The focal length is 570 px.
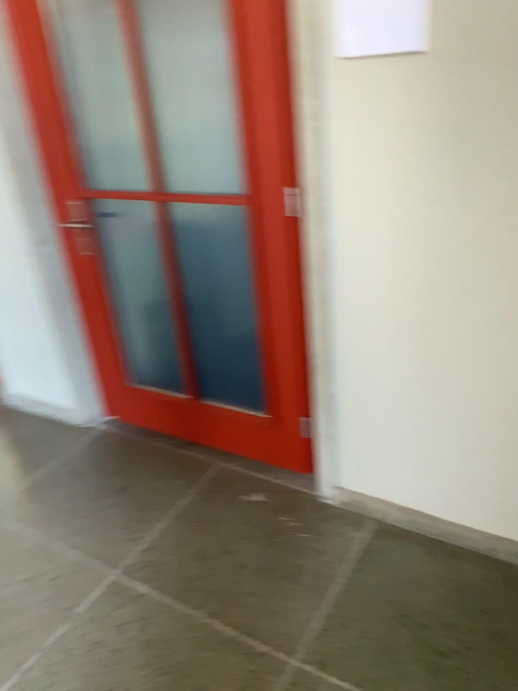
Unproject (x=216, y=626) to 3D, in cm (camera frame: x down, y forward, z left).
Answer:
(86, 171, 13)

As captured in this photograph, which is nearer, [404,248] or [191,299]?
[404,248]

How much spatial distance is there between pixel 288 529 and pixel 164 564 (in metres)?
0.45

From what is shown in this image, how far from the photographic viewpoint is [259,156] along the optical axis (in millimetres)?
1759

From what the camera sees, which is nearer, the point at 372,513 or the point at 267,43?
the point at 267,43

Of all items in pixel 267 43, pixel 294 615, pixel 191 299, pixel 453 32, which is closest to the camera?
pixel 453 32

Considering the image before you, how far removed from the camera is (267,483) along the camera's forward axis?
226cm

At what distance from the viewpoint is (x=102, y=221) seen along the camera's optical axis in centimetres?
271

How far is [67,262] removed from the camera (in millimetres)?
2361

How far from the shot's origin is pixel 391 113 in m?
1.45

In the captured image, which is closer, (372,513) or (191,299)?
(372,513)

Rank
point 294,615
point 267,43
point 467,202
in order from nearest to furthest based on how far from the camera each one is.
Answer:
point 467,202 < point 267,43 < point 294,615

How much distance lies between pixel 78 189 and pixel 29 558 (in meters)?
1.45

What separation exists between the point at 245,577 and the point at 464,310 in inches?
42.8

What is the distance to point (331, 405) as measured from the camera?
77.2 inches

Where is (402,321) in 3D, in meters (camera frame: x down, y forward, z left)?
(-0.05, 1.69, -0.43)

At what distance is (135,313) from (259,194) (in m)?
0.82

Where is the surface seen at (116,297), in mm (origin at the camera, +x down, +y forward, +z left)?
(-176, 2457, 609)

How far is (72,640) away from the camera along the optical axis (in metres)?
1.72

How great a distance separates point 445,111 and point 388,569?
137cm

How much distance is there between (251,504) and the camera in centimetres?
216

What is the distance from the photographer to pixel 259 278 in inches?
76.8

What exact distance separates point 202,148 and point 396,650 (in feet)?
5.32
